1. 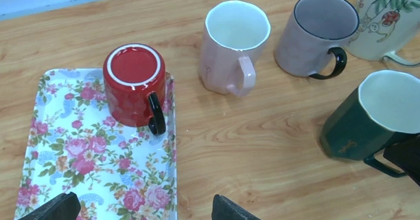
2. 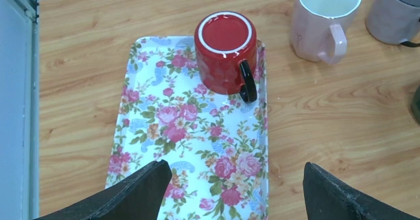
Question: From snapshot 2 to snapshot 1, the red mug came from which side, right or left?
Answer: right

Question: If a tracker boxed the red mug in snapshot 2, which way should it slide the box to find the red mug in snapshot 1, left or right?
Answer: left

